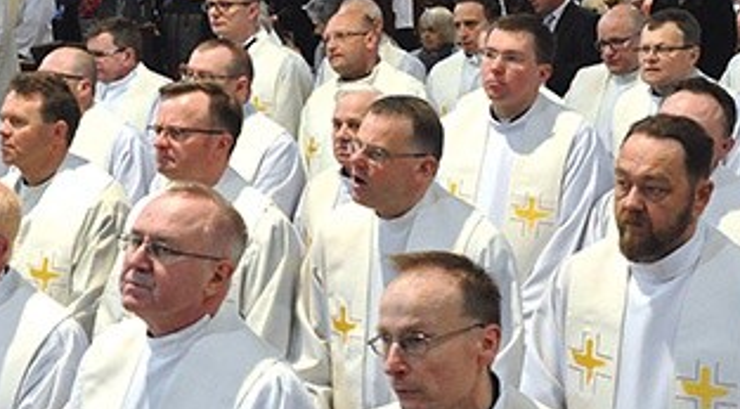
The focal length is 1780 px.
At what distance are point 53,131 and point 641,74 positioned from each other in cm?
255

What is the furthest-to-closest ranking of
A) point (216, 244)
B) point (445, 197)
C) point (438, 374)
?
1. point (445, 197)
2. point (216, 244)
3. point (438, 374)

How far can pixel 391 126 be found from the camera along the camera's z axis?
17.3ft

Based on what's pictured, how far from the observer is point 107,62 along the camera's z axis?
351 inches

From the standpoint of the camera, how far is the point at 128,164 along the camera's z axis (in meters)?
7.76

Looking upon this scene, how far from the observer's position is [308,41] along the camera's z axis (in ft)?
46.4

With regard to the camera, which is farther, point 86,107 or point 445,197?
point 86,107

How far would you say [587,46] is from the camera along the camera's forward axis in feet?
34.8

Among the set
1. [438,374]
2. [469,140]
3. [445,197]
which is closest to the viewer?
[438,374]

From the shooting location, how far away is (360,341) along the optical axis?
556cm

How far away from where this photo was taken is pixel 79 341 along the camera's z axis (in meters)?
4.75

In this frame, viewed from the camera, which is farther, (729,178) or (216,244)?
(729,178)

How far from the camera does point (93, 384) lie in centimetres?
439

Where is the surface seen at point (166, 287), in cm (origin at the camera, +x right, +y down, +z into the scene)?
(-48, 19, 419)

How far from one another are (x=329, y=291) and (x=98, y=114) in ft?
8.91

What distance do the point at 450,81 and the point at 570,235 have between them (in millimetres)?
2822

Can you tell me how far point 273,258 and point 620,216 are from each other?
5.27ft

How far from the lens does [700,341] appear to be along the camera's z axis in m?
4.53

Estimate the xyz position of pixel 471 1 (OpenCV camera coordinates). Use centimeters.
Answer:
(53, -107, 937)

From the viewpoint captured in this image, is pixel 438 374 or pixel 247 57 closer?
pixel 438 374

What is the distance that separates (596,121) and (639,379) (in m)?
3.71

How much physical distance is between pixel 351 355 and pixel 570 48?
541 centimetres

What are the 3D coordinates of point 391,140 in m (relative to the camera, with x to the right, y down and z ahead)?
(0.06, -0.19, 5.34)
